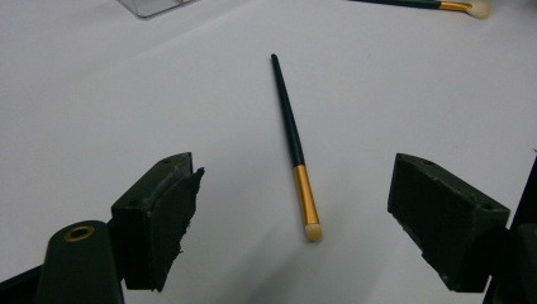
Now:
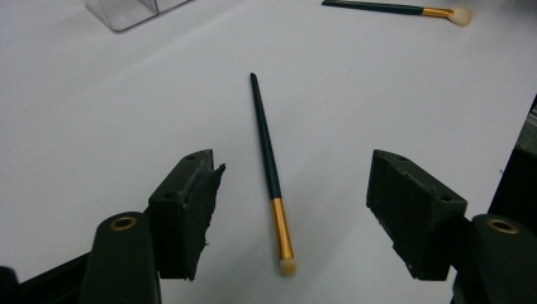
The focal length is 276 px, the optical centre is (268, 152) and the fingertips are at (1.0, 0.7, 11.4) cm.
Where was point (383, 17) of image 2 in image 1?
[400, 10]
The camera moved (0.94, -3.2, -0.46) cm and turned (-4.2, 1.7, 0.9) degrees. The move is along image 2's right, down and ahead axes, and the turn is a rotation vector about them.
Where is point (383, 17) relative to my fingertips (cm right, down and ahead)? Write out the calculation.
Match in image 1: (400, 10)
Lens distortion: small
Without the rotation = (400, 10) rotated by (4.2, -1.7, -0.9) degrees = (393, -17)
Shift in y = -17 − 17 = -34 px
Pixels from centre = -17 − 152 = -169 px
Depth = (focal length × move down − pixels from centre × move ahead) / shift = (276 × (-3.2) − (-169) × (-0.46)) / (-34) = (-883.2 − 77.74) / (-34) = -960.94 / (-34) = 28.3 cm
Right of the camera ≈ 11.9 cm
Down from the camera ≈ -14.0 cm
From the fingertips = (right, down, depth) − fingertips = (11.9, -14.0, 28.3) − (1.0, 0.7, 11.4) = (10.9, -14.7, 16.9) cm
If I closed now, would that point be between the fingertips? no
